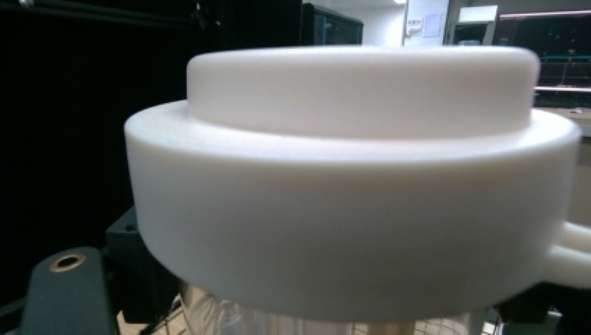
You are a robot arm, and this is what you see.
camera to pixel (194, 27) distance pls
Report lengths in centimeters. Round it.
Measured from the camera, pixel (194, 27) is 115 centimeters away.
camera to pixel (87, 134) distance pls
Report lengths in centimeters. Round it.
Measured from the camera, pixel (87, 134) is 93 centimeters away.
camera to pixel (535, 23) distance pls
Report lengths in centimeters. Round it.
Measured from the camera, pixel (535, 23) is 145 centimeters away.
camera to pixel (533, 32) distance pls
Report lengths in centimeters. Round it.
Measured from the camera, pixel (533, 32) is 146 centimeters away.
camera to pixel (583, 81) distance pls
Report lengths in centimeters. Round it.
Measured from the camera, pixel (583, 81) is 140 centimeters away.
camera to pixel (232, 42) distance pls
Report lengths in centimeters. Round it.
Measured from the camera, pixel (232, 42) is 119 centimeters away.
